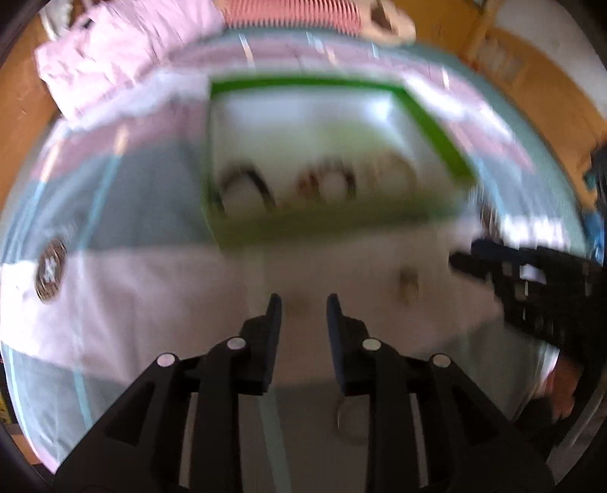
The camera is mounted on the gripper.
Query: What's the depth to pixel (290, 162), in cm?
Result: I'd say 25.9 cm.
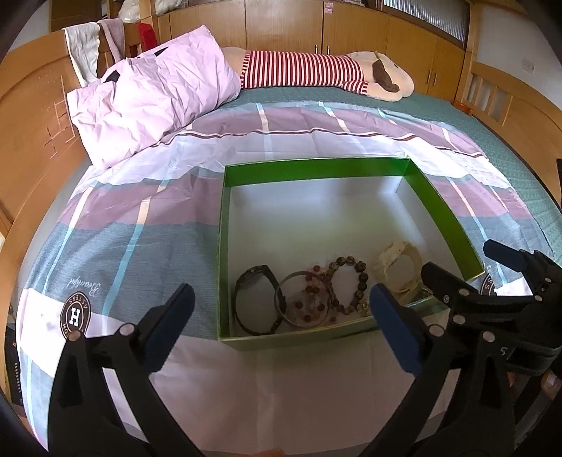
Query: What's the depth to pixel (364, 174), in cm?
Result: I'd say 29.5 cm.
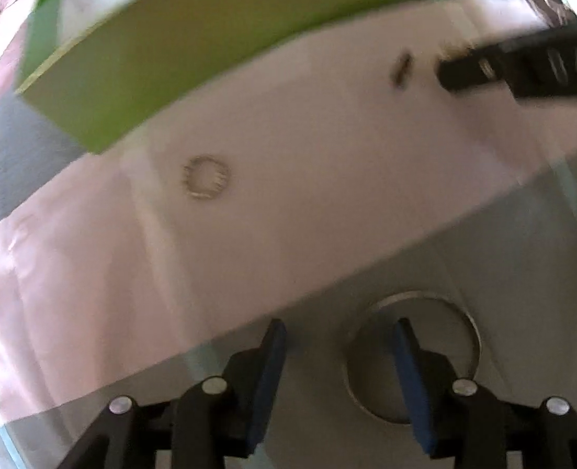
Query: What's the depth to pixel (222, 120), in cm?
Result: I'd say 15.0 cm.
